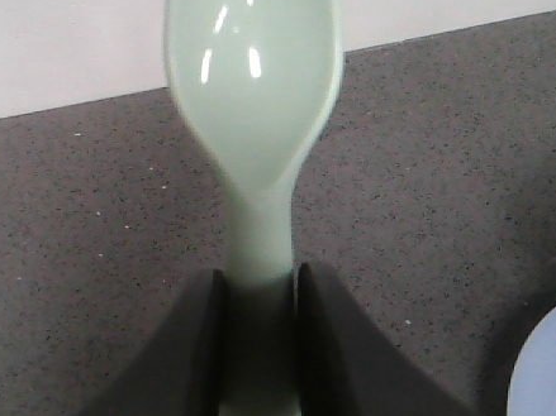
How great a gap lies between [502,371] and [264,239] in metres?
0.330

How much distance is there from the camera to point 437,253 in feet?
1.463

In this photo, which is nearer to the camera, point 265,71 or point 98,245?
point 265,71

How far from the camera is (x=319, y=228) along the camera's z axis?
1.494ft

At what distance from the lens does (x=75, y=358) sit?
396 millimetres

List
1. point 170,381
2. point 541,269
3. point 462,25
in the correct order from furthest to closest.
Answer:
point 462,25
point 541,269
point 170,381

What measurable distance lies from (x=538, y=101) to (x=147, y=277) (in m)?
0.351

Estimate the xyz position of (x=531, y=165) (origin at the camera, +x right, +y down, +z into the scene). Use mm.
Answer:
(196, -34, 493)

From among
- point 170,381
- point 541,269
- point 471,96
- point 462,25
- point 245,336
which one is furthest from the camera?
point 462,25

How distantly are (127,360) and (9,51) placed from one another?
0.245 meters

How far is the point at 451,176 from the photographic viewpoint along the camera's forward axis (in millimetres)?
485

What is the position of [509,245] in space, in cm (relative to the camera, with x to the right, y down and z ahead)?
(16.2, 2.6, 45.1)

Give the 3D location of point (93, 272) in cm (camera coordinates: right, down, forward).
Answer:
(-12.6, 4.4, 43.0)

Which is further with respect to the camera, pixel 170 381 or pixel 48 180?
pixel 48 180

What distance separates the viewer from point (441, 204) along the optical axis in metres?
0.470

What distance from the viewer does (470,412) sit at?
76 mm

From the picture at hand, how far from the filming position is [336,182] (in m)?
0.479

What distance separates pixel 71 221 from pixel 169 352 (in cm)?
38.9

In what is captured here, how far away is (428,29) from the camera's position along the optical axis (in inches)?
22.47

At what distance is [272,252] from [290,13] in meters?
0.045

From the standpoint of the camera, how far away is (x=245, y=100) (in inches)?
4.58
